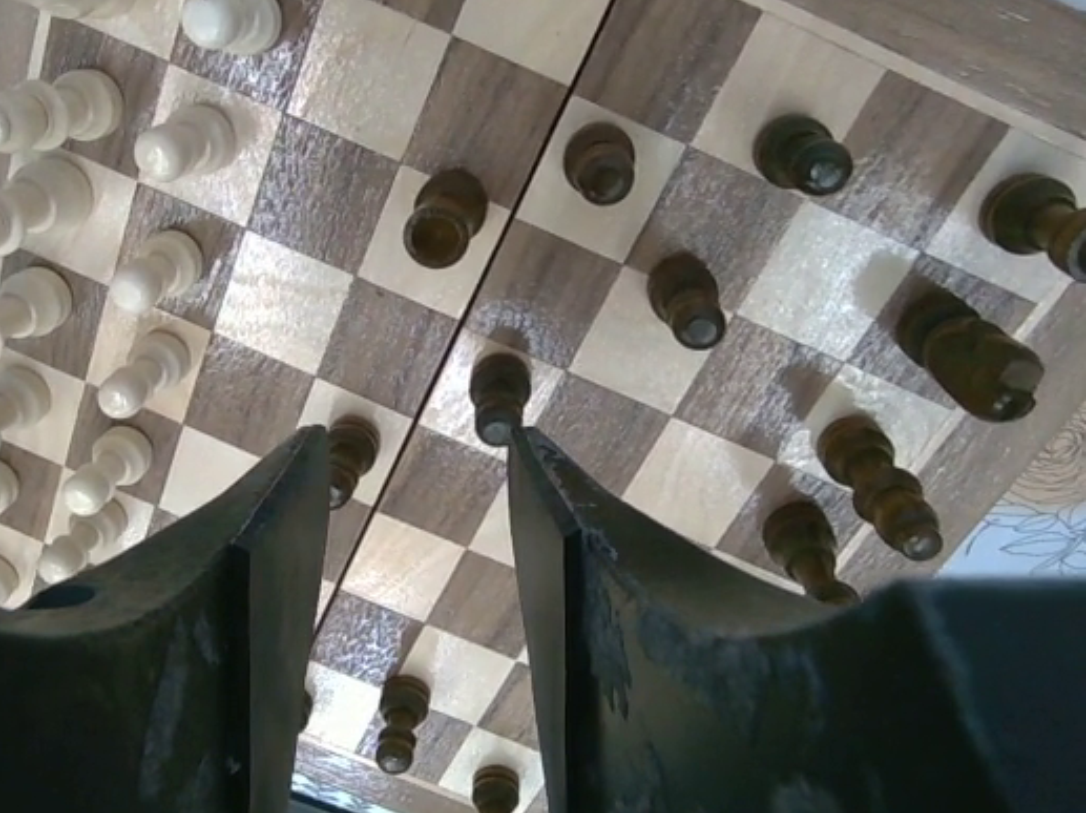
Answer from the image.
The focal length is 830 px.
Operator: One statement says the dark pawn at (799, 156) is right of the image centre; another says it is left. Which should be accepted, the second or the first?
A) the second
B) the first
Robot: B) the first
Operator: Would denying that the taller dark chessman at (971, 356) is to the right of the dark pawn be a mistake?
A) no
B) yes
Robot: B) yes
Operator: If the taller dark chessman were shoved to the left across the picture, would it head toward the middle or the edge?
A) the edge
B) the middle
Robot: B) the middle
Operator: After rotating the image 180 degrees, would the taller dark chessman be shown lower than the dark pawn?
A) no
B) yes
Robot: A) no
